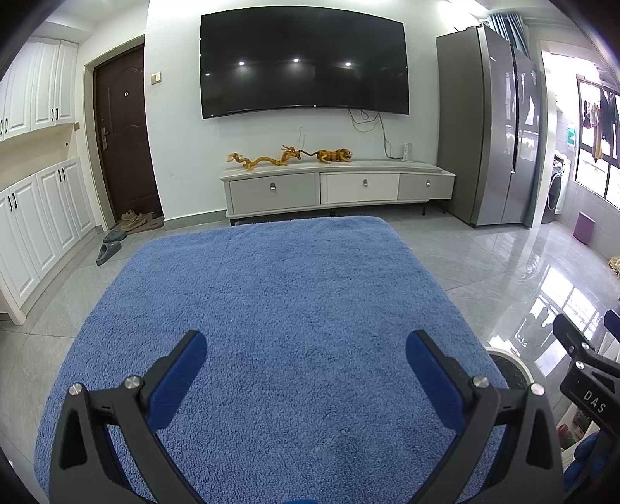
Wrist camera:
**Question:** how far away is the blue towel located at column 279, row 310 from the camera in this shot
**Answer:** 30.3 centimetres

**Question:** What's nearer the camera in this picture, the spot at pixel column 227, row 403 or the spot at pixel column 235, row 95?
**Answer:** the spot at pixel column 227, row 403

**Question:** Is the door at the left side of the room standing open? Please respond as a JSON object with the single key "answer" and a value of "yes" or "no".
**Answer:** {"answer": "no"}

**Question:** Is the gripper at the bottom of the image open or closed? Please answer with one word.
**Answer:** Open

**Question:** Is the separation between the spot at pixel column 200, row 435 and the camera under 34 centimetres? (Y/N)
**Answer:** Y

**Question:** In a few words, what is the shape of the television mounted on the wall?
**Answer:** A wide, flat rectangle

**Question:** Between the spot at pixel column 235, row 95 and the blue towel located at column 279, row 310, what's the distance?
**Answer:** 160.3 centimetres

